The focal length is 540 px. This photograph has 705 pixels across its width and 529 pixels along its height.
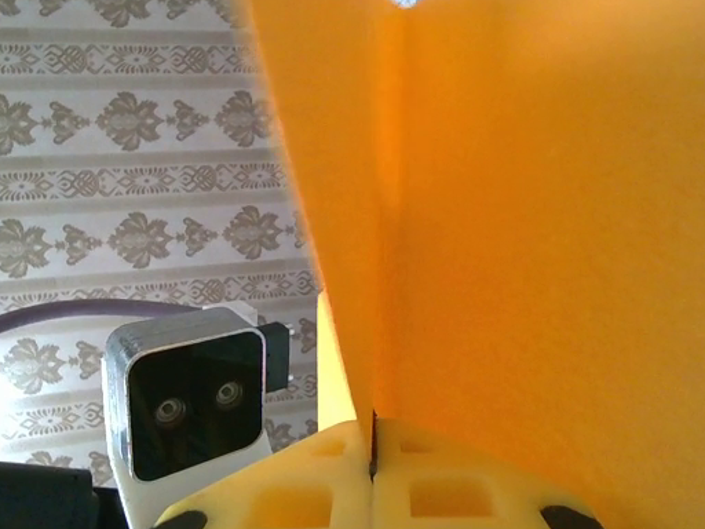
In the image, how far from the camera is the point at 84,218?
2.081 feet

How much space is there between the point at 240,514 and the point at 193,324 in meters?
0.112

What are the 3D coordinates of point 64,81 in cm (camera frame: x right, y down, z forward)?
(-32.8, -20.8, 60.6)

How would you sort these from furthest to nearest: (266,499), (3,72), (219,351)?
(3,72) > (219,351) > (266,499)

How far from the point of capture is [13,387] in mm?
642

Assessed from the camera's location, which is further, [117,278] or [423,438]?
[117,278]

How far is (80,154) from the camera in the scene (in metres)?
0.622

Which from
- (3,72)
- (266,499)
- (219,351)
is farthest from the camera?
(3,72)

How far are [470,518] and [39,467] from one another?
0.217 meters

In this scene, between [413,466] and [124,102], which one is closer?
[413,466]

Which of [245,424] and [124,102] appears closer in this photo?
[245,424]

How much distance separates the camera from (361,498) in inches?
2.60

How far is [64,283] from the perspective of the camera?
0.641m

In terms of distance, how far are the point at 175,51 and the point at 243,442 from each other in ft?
1.872

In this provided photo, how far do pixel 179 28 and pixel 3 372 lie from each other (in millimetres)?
453

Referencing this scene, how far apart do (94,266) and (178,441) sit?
0.545 metres

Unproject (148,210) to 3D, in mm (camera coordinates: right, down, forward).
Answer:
(-245, -66, 648)

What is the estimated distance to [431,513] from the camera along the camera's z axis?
0.072 m

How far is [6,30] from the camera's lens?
586 millimetres

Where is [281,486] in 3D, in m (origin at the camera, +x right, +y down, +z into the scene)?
(-0.009, 0.029, 0.071)

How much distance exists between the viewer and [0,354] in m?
0.634

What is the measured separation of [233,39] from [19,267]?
1.202ft

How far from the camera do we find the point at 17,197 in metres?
0.615
